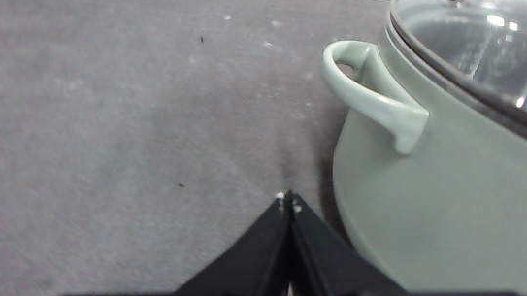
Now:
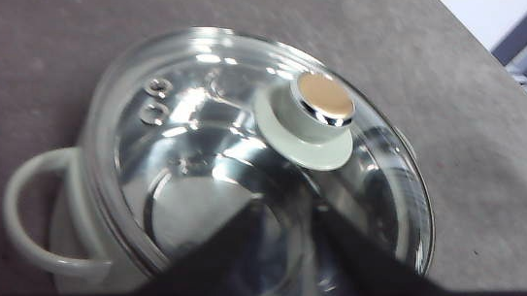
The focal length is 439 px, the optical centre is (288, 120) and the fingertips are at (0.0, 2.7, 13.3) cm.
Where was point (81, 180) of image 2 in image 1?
[385, 58]
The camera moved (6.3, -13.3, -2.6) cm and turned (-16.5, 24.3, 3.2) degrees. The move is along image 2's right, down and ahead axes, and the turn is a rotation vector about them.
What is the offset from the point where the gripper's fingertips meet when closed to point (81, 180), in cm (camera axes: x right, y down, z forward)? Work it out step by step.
In image 1: (385, 58)
Lens distortion: small
Corrected for the turn = (385, 58) rotated by (16.5, -24.3, -3.2) degrees = (187, -83)
Parallax in y = -83 - 180 = -263 px
Pixels from centre = -83 - 120 = -203 px
Depth = (focal length * move down - pixels from centre * move ahead) / parallax = (439 * (-13.3) - (-203) * (-2.6)) / (-263) = (-5838.7 - 527.8) / (-263) = -6366.5 / (-263) = 24.2 cm
Right of the camera = (x - centre x) * depth / focal length = (81 - 288) * 24.2 / 439 = -11.4 cm
Down from the camera = (y - centre y) * depth / focal length = (180 - 120) * 24.2 / 439 = 3.3 cm
From the fingertips = (right, down, depth) - fingertips = (-11.4, 3.3, 24.2) - (0.0, 2.7, 13.3) = (-11.4, 0.6, 10.9) cm
Is that point where the fingertips would close? no
